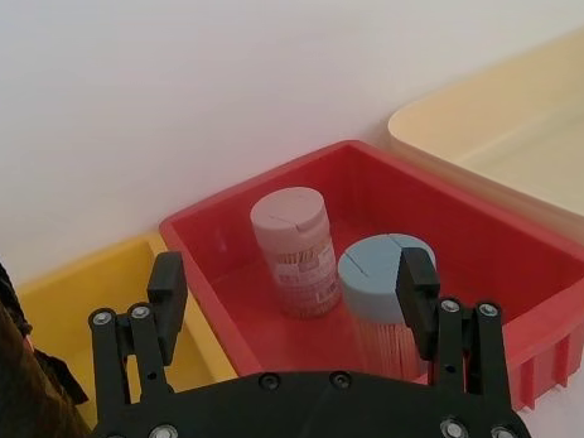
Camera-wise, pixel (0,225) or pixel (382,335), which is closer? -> Pixel (382,335)
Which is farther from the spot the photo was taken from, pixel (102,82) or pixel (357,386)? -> Pixel (102,82)
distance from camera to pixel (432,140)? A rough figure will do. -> 49 cm
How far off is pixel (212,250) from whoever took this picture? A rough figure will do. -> 41 cm
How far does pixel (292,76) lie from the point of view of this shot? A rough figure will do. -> 40 cm
